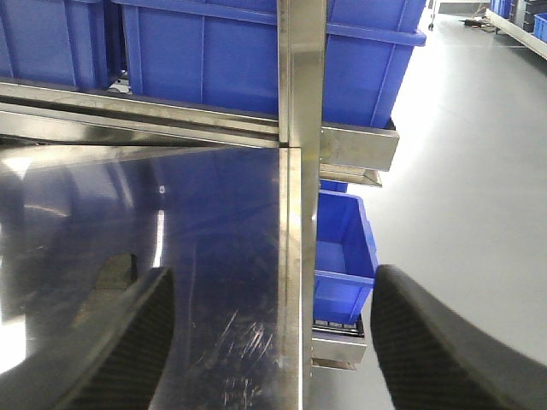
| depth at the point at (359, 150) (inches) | 27.8 |
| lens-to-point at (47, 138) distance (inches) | 26.9 |
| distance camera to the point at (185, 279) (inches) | 16.7 |
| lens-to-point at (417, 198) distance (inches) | 76.9 |
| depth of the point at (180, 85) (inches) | 28.1 |
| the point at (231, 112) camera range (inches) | 27.3 |
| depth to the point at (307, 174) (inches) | 26.6 |
